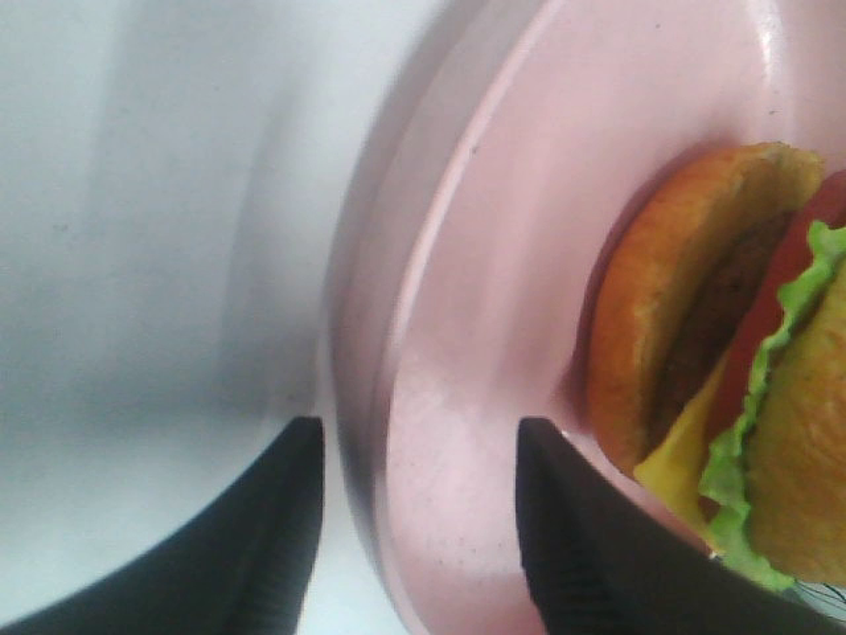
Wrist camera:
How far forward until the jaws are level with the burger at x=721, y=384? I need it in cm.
2.8 centimeters.

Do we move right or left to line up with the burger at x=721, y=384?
Right.

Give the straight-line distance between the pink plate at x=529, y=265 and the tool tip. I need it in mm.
63 millimeters.

